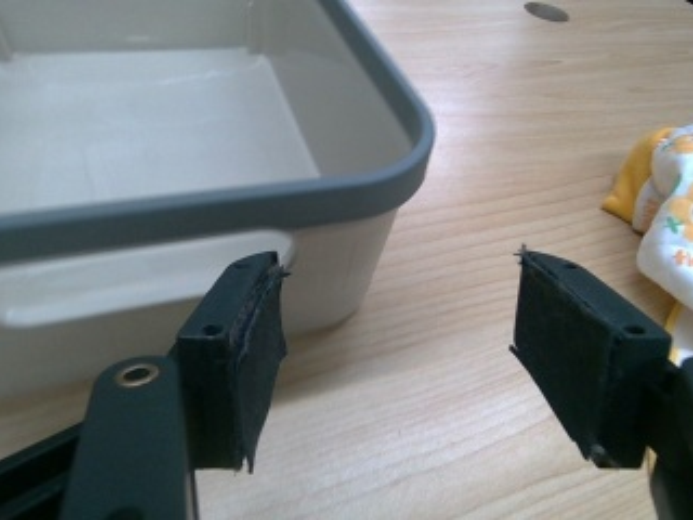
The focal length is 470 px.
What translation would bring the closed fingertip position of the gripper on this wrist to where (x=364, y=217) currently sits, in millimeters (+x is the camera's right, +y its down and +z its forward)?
(-5, -20, 27)

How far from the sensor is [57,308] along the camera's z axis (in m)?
0.136

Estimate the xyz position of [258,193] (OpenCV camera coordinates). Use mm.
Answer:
(-22, -17, 120)

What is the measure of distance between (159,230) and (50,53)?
284mm

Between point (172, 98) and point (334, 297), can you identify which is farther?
point (172, 98)

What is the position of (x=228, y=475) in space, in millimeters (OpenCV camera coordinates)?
(-41, 74, 161)

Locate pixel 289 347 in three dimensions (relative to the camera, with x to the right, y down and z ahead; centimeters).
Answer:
(-2.4, 3.7, 19.6)

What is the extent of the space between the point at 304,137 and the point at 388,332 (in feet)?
0.460

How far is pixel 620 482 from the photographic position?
6.94 inches

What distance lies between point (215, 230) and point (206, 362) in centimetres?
5.9

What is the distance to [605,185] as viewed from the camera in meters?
0.302

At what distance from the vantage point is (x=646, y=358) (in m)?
0.068

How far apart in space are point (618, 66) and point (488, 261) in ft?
1.033

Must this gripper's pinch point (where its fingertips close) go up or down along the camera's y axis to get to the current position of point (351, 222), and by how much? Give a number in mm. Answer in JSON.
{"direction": "up", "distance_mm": 19}

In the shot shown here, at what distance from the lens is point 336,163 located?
0.785 feet

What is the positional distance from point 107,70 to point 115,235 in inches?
10.07

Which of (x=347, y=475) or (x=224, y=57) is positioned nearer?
(x=347, y=475)

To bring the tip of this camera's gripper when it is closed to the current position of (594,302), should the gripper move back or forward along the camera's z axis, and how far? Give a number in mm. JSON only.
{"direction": "back", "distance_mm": 36}

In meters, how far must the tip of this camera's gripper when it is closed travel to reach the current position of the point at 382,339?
0.095

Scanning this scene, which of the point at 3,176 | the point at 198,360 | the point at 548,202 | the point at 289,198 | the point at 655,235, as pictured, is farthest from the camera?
the point at 548,202

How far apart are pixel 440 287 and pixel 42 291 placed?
0.178m

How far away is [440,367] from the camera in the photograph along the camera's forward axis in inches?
7.84

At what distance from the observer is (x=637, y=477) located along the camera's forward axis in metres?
0.178

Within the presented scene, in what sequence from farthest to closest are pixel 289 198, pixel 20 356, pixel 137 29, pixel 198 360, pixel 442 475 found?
pixel 137 29 → pixel 442 475 → pixel 20 356 → pixel 289 198 → pixel 198 360

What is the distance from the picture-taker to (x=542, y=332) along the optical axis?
0.090 m

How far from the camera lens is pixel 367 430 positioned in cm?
17.7

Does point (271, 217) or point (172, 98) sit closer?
point (271, 217)
